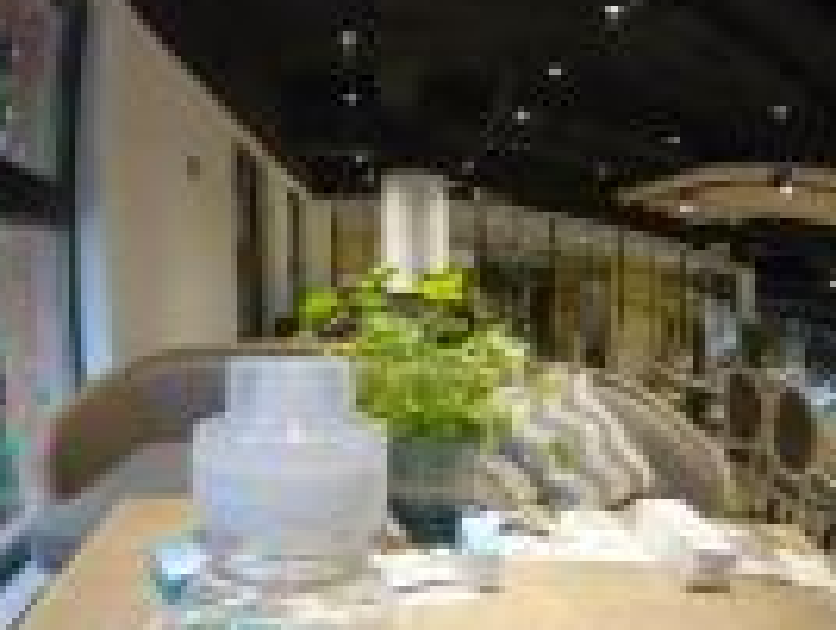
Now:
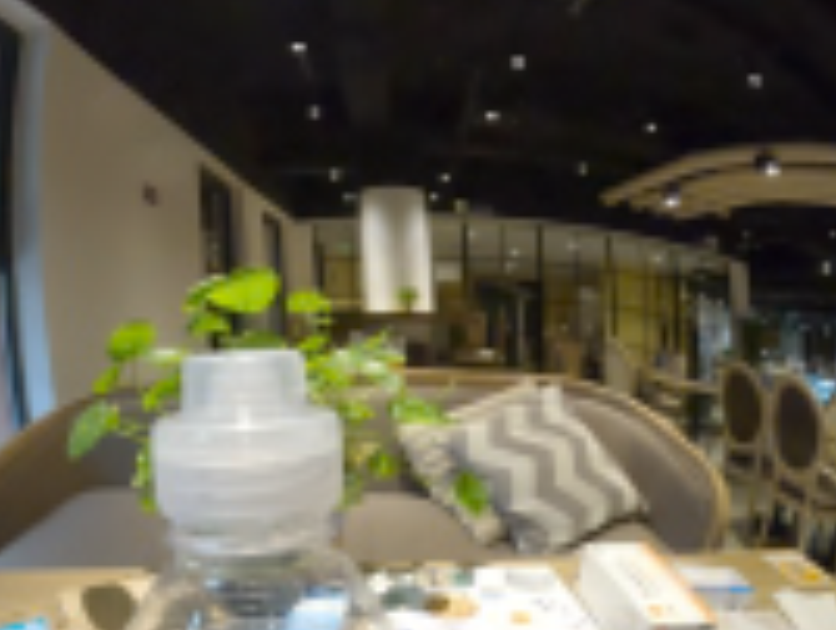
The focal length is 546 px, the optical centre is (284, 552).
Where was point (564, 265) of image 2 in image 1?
[576, 258]
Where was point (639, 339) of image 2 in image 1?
[645, 334]
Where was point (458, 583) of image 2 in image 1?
[550, 520]
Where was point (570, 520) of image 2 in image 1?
[597, 493]
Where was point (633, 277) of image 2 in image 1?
[640, 274]
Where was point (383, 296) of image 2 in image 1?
[402, 276]
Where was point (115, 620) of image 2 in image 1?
hidden
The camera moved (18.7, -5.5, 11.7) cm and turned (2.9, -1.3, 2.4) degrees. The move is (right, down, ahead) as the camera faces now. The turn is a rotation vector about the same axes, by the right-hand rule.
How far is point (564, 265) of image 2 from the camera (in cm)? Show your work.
Same point in image 1: (576, 258)
Lens distortion: too large to triangulate
Depth by eye ~ 485.2 cm
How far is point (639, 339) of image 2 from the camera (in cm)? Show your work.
Same point in image 1: (645, 334)
Lens distortion: too large to triangulate
Depth by eye ~ 495.2 cm
